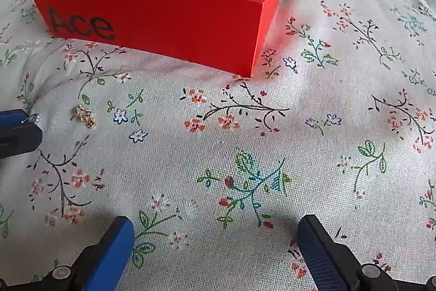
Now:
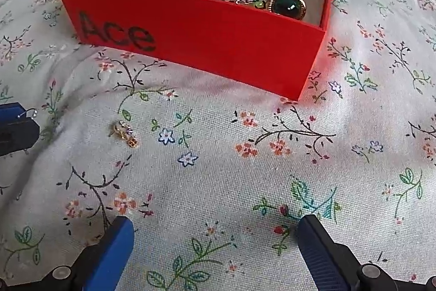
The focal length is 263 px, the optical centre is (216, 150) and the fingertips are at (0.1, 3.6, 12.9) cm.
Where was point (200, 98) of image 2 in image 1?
[151, 79]
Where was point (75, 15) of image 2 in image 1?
[45, 11]
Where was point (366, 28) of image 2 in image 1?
[329, 8]
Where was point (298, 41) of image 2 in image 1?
[242, 16]
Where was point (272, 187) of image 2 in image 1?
[216, 159]
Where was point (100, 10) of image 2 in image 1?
[66, 4]
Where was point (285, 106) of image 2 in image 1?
[236, 82]
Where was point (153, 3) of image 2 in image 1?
out of view
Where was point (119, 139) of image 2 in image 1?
[79, 121]
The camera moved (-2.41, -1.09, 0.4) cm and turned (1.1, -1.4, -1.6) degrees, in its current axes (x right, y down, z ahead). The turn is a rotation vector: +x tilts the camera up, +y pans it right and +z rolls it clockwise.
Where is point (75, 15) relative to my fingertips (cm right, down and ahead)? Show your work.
Match in image 1: (45, 11)
Lens distortion: too large to triangulate
Depth ≈ 15.5 cm
Right of the camera ≈ -10.4 cm
Down from the camera ≈ -10.0 cm
From the fingertips = (right, down, depth) - fingertips = (-10.4, -10.0, 15.5) - (0.1, 3.6, 12.9) = (-10.5, -13.6, 2.6) cm
Between the fingers? no
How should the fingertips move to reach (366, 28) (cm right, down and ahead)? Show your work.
Match in image 1: (329, 8)
Lens distortion: too large to triangulate
Depth ≈ 18.5 cm
Right of the camera ≈ 13.2 cm
Down from the camera ≈ -10.7 cm
From the fingertips = (right, down, depth) - fingertips = (13.2, -10.7, 18.5) - (0.1, 3.6, 12.9) = (13.1, -14.3, 5.6) cm
Between the fingers? no
